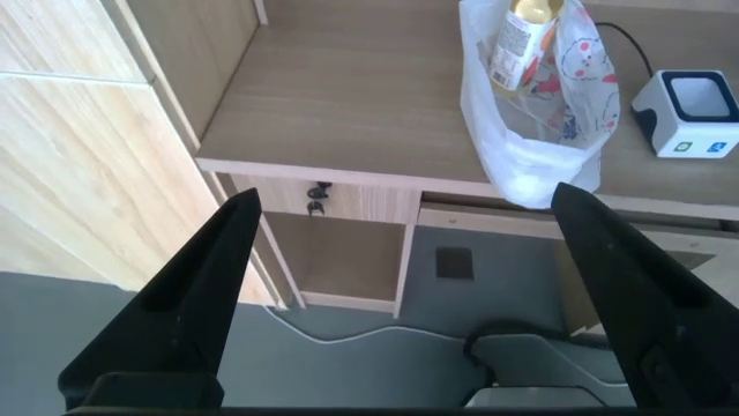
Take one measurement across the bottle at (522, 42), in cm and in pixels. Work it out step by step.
Physical size: about 6.9 cm
Edge pixels: (499, 34), (545, 51)
Apparent size = sqrt((545 - 499)^2 + (51 - 34)^2) = 49 px
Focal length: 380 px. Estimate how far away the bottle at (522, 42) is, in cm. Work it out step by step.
Depth = focal length * physical size / apparent size = 380 * 6.9 / 49 = 53.5 cm
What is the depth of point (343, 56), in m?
0.636
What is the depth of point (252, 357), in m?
1.058
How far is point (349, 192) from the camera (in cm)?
56.1
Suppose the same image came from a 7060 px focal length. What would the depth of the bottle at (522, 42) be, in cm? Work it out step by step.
Depth = focal length * physical size / apparent size = 7060 * 6.9 / 49 = 994.2 cm
